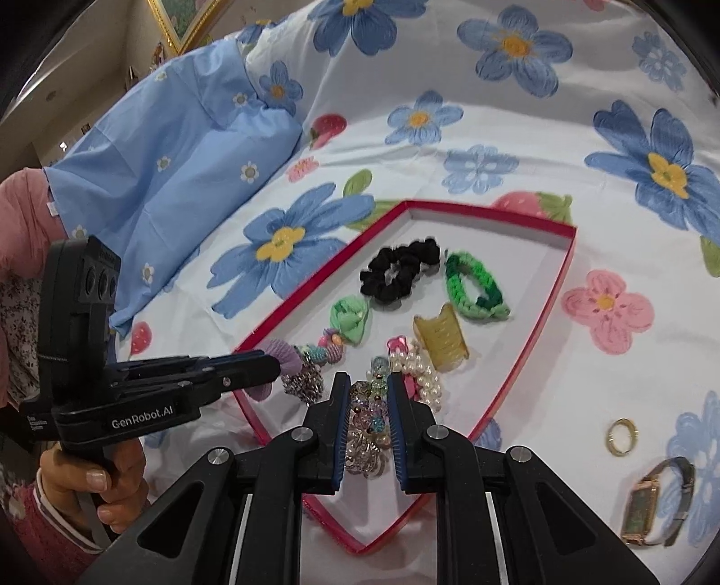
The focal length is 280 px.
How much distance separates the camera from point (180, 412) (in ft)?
0.330

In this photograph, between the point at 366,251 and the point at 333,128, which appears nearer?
the point at 366,251

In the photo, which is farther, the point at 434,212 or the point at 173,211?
the point at 173,211

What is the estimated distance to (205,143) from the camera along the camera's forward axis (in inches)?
21.59

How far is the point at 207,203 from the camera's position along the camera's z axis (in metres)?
0.498

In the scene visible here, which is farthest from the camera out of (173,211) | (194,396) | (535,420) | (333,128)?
(333,128)

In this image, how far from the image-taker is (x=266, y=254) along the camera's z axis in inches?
15.30

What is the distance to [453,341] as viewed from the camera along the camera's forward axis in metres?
0.175

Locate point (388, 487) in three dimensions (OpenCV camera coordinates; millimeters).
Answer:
(14, 107, 141)

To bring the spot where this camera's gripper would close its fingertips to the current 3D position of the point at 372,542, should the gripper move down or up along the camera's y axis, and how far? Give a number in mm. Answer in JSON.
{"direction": "down", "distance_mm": 75}

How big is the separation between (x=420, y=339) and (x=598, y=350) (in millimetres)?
133

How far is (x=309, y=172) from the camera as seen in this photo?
1.666 feet

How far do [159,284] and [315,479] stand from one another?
581 millimetres

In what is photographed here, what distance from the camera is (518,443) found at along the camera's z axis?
130 mm

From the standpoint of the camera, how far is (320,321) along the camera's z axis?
0.864 feet

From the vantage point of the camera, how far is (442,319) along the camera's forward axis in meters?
0.175

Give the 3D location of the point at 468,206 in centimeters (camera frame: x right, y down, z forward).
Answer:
(10.9, -10.9, 26.7)

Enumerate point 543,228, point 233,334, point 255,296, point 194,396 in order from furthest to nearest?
1. point 255,296
2. point 233,334
3. point 543,228
4. point 194,396

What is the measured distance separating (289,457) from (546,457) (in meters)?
0.141

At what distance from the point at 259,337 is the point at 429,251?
183 millimetres

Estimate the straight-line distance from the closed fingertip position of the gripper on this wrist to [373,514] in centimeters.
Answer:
8.5

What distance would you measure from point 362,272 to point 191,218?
459mm

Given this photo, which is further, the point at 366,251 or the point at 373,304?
the point at 366,251

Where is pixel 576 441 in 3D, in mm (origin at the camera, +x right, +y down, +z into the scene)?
(124, 78, 114)

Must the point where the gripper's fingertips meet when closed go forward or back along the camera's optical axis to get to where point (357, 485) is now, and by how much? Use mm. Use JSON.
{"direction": "forward", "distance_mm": 19}

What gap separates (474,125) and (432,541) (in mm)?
495

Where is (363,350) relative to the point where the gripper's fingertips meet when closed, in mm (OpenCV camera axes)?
(-3, -3, 95)
